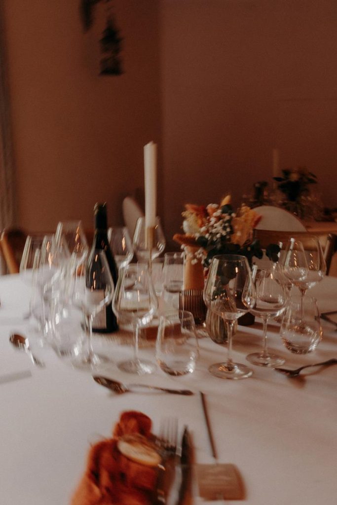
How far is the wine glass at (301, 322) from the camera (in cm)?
109.8
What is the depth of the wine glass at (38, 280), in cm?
144.1
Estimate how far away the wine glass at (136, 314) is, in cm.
105.7
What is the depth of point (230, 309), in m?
1.035
